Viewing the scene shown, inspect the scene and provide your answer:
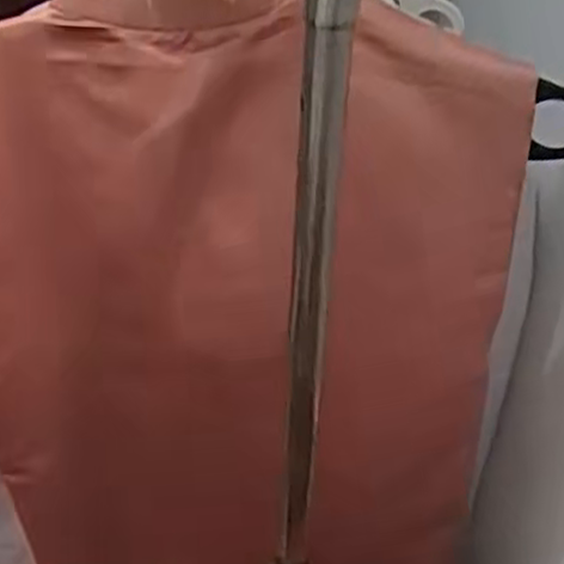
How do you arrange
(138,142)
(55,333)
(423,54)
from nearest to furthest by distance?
(423,54) → (138,142) → (55,333)

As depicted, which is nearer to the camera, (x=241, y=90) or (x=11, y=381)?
(x=241, y=90)

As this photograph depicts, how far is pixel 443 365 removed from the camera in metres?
0.649

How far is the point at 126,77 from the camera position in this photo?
56.8 centimetres

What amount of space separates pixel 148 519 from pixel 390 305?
346mm

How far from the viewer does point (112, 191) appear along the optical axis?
1.981 feet

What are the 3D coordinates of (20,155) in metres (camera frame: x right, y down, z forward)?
(-0.177, -0.085, 0.579)

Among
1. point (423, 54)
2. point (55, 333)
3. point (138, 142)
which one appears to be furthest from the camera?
point (55, 333)

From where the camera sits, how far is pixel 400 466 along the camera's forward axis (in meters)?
0.710

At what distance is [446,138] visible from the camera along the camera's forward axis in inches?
21.53

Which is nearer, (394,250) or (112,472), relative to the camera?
(394,250)

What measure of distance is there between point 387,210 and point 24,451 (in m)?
0.399

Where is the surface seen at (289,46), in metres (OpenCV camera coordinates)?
(0.005, -0.148, 0.545)

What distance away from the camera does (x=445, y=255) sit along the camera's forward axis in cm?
59.8

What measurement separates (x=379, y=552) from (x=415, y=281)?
0.918 ft

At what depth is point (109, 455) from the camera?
2.501 ft

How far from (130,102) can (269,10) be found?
113mm

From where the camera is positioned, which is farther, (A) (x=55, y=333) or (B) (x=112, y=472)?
(B) (x=112, y=472)

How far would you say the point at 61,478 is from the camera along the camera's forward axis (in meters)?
0.792

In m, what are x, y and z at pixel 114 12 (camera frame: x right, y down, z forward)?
(-0.107, -0.172, 0.549)

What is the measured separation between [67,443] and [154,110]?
333 millimetres

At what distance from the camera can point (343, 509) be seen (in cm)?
74.2

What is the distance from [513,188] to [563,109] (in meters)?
0.056
